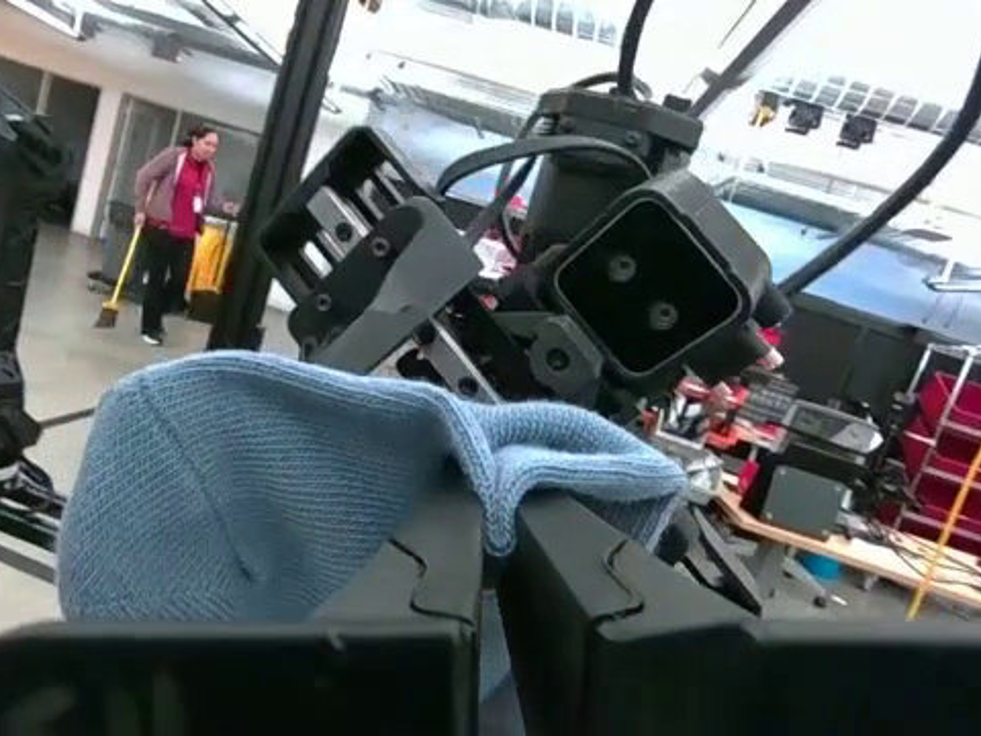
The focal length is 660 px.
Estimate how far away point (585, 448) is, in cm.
10.3
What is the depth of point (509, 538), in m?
0.083
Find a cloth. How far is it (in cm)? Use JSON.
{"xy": [264, 458], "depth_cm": 11.1}
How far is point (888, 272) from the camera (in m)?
4.271
